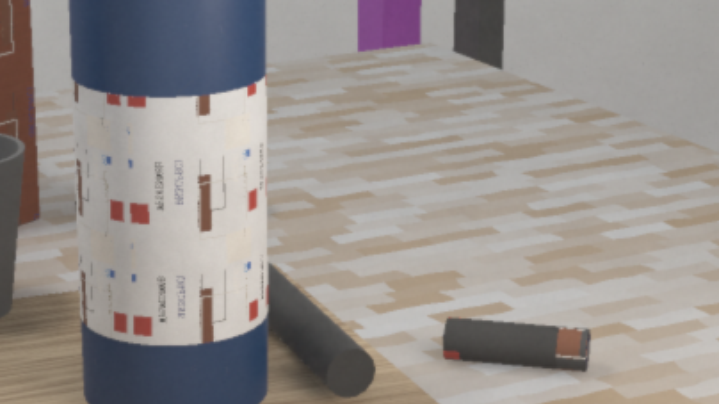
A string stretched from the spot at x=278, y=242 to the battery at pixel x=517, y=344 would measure twenty-three centimetres.
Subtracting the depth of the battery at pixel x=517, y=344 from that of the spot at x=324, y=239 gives nineteen centimetres.
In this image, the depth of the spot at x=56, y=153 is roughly one hundred thirty-three centimetres.
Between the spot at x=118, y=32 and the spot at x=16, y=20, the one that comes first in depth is the spot at x=118, y=32.
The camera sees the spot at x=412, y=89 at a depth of one hundred fifty centimetres.
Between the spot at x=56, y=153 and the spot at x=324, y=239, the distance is twenty-five centimetres.
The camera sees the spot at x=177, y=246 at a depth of eighty-eight centimetres.
